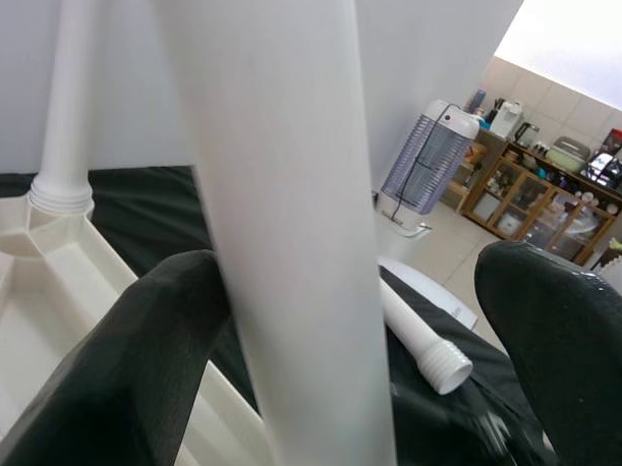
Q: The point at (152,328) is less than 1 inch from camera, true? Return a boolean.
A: False
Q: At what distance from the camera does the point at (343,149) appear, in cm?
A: About 7.9 centimetres
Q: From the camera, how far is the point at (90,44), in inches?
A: About 13.9 inches
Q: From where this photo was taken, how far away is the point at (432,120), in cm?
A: About 113.8 centimetres
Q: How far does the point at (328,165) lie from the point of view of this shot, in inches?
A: About 3.0 inches
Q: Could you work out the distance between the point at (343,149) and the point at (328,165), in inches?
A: About 0.2 inches
